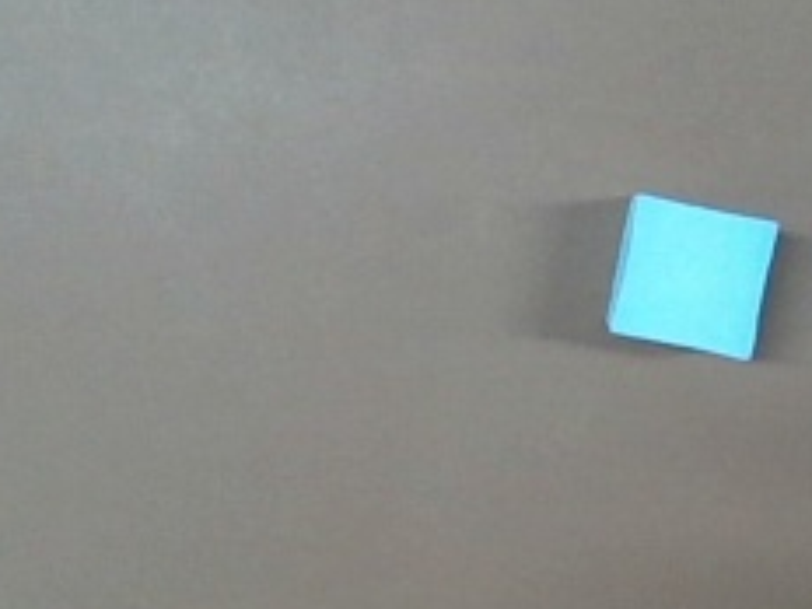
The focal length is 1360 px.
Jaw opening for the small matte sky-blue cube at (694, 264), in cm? 6.2 centimeters
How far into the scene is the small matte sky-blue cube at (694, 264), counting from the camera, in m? 0.574 meters
